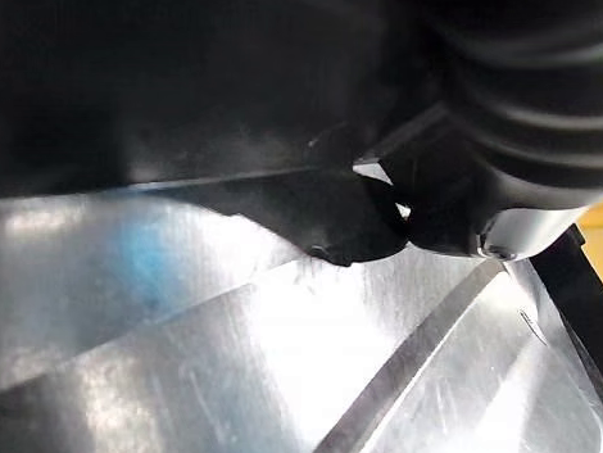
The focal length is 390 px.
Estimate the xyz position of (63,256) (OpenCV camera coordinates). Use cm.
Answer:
(-4.4, 0.5, 6.9)

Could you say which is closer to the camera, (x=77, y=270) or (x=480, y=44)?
(x=480, y=44)

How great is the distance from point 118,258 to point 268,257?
36mm

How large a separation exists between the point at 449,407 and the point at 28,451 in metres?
0.115

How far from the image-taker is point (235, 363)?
0.276 feet

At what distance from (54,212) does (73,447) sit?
0.135 feet

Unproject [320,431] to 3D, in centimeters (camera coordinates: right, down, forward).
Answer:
(0.5, 5.0, 9.1)

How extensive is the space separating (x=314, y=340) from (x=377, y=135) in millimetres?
52

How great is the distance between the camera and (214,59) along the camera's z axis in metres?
0.054

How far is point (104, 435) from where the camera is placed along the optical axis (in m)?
0.062

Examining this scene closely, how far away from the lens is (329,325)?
0.340 ft

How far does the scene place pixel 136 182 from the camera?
0.078 meters

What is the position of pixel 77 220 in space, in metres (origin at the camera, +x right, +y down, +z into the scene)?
(-0.043, -0.001, 0.072)

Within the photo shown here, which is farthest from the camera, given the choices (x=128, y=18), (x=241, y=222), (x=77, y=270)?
(x=241, y=222)

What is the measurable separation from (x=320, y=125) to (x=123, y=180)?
1.59 inches

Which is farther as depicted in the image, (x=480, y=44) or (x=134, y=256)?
(x=134, y=256)

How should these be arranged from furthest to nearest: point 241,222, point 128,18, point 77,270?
1. point 241,222
2. point 77,270
3. point 128,18

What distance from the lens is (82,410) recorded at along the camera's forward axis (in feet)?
0.203

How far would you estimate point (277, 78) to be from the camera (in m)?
0.063

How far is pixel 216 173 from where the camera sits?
0.285ft

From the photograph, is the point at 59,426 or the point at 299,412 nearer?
the point at 59,426

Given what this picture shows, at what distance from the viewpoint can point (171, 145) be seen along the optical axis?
70mm
